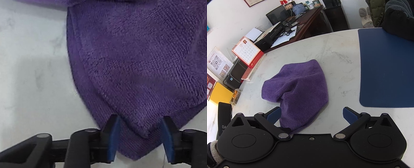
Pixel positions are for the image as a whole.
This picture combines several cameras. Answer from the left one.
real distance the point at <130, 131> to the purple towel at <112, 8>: 10.4 cm
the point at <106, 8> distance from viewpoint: 18.5 cm
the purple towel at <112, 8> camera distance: 18.3 cm
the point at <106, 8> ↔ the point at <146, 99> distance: 8.5 cm
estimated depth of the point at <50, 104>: 18.6 cm
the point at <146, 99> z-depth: 17.2 cm
